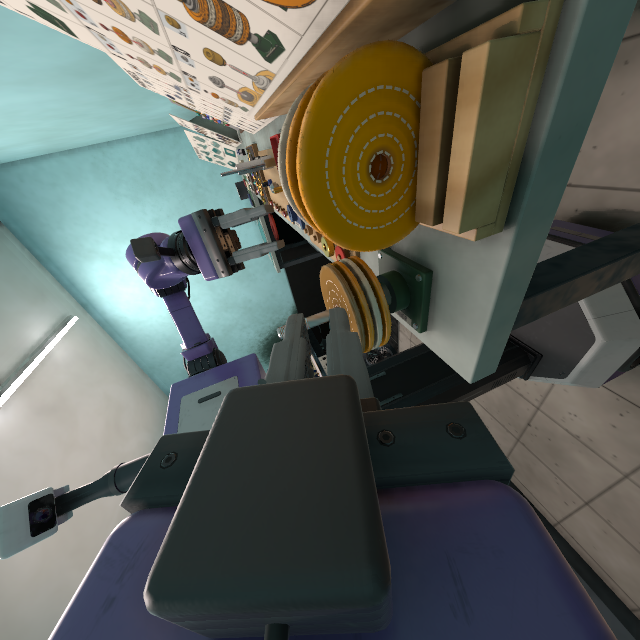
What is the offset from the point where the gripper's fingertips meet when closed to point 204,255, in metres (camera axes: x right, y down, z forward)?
(-0.170, -0.101, 0.197)

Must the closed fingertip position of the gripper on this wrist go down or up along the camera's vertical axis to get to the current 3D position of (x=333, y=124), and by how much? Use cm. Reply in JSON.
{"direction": "up", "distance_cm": 10.4}

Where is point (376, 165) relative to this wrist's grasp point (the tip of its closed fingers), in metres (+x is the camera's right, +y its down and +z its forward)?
(0.038, -0.110, 0.004)

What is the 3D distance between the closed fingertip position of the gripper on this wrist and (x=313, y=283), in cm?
264.4

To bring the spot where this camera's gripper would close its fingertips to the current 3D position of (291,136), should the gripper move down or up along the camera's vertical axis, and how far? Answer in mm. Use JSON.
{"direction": "up", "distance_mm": 111}

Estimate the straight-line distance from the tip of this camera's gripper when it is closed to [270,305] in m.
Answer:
2.635

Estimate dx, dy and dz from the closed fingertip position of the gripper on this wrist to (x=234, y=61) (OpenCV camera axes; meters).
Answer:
(-0.074, -0.231, 0.051)

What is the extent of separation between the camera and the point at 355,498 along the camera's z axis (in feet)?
0.111

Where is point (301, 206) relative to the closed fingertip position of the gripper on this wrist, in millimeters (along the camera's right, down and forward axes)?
(-12, -81, 1)

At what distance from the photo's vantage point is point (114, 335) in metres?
2.325

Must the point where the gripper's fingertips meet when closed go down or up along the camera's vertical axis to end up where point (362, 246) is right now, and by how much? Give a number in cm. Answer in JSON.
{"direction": "up", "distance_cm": 5.5}

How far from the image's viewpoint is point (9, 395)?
1297 mm

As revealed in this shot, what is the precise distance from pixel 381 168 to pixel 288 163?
0.065 metres

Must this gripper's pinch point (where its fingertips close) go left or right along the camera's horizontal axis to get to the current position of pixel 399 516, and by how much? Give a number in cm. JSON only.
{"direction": "right", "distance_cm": 1.6}

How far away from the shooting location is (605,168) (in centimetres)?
65.1

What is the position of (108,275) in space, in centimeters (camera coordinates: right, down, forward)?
(-180.6, -38.0, 205.2)

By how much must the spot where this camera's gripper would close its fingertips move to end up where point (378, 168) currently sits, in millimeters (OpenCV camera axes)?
(40, -109, 6)

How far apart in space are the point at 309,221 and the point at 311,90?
0.219 ft

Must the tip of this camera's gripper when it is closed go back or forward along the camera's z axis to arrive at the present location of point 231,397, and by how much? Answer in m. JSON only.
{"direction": "back", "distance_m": 0.104}
